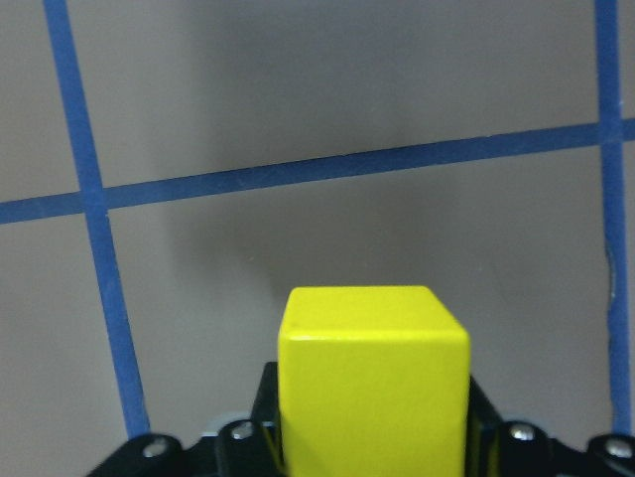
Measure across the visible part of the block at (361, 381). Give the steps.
Physical size ≈ 4.8 cm
Edge pixels: (279, 381), (467, 381)
Apparent size = 467 - 279 = 188 px
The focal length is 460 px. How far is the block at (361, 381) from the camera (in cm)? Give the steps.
Distance = focal length · physical size / apparent size = 460 · 4.8 / 188 = 11.7 cm
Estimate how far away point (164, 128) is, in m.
0.22
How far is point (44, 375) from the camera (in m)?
0.24
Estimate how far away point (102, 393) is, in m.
0.24
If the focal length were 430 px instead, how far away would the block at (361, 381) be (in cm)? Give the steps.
Distance = focal length · physical size / apparent size = 430 · 4.8 / 188 = 11.0 cm
